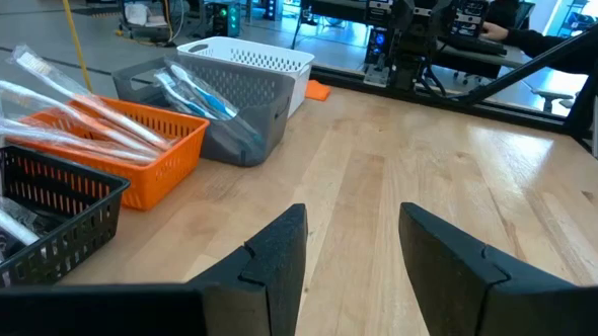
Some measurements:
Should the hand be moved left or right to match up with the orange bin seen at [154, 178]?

Relative to my fingers, the orange bin is on my left.

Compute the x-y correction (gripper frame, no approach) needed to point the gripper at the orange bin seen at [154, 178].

The alignment correction needed for the orange bin seen at [154, 178] in the gripper's frame is 15.9 cm to the left and 6.2 cm down.

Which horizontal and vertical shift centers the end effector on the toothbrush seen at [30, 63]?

For the TCP to aim directly at the toothbrush seen at [30, 63], the required in-plane correction is 32.2 cm to the left and 3.1 cm up.

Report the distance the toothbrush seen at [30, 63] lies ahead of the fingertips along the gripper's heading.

In the pointing direction, the distance still to close between the jaws and the toothbrush seen at [30, 63] is 26.4 cm.

